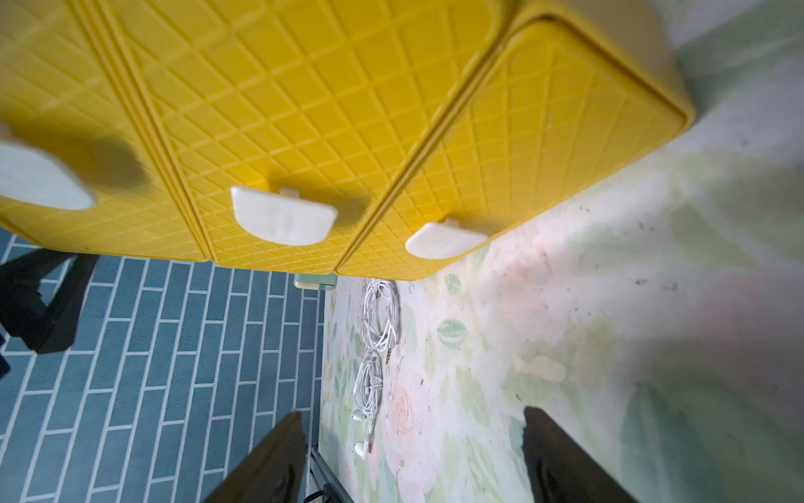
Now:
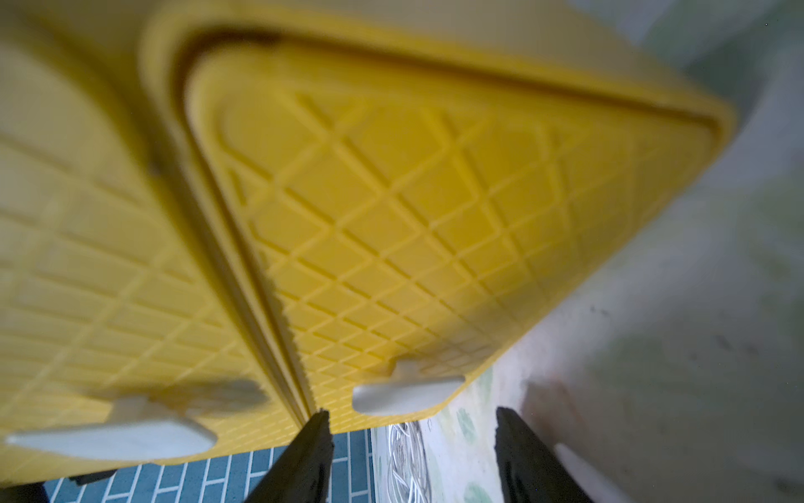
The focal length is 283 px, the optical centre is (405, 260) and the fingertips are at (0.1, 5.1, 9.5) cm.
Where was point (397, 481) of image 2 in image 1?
[367, 329]
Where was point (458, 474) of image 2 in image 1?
[435, 316]
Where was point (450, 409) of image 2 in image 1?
[439, 274]
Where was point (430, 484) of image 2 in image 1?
[401, 328]
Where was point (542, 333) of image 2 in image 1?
[540, 220]
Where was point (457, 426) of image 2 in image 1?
[443, 285]
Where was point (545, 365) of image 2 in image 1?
[535, 240]
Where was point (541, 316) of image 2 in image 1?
[549, 207]
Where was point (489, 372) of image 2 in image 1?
[489, 246]
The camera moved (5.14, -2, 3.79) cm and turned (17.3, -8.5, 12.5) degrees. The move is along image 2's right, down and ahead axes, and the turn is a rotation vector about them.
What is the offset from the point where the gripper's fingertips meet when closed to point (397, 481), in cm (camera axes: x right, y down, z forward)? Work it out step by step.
Same point in image 1: (367, 329)
Lens distortion: small, but non-square pixels can throw off triangulation
Estimated depth ≈ 25.6 cm
Right of the camera ≈ -0.8 cm
Down from the camera ≈ 18.7 cm
Offset = (right, down, depth) − fingertips = (-0.8, 18.7, 25.6) − (0.1, 5.1, 9.5) = (-0.9, 13.6, 16.1) cm
Between the fingers? no
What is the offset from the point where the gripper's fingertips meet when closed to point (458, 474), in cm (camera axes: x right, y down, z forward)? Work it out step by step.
Same point in image 1: (435, 316)
Lens distortion: small, but non-square pixels can throw off triangulation
Estimated depth ≈ 13.6 cm
Right of the camera ≈ 2.5 cm
Down from the camera ≈ 9.6 cm
Offset = (right, down, depth) − fingertips = (2.5, 9.6, 13.6) − (0.1, 5.1, 9.5) = (2.4, 4.5, 4.1) cm
Between the fingers? no
